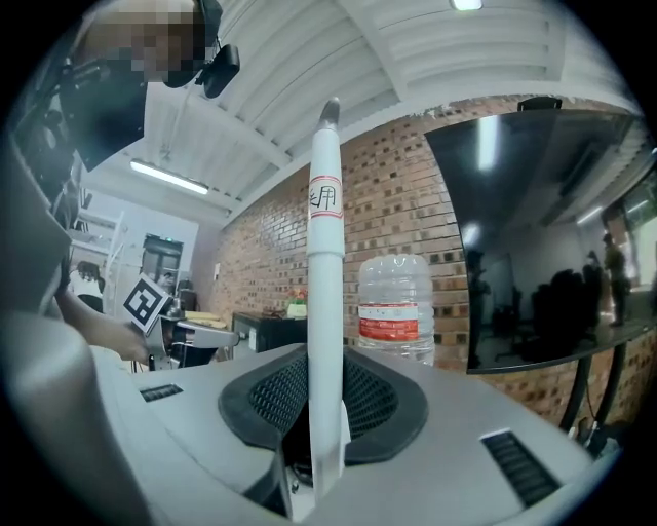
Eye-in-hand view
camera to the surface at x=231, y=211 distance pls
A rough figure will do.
Roughly 2.9 meters.
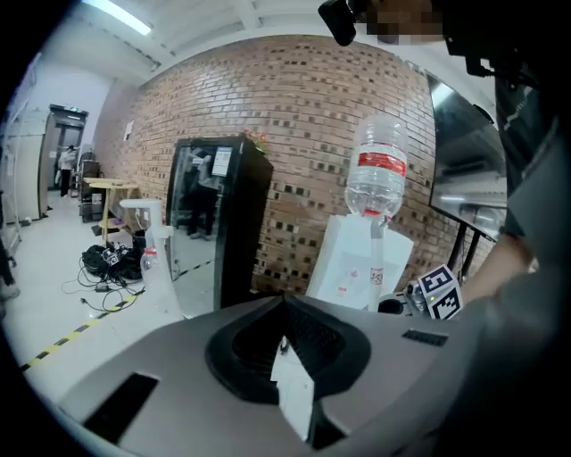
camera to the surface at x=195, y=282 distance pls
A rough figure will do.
Roughly 0.6 meters.
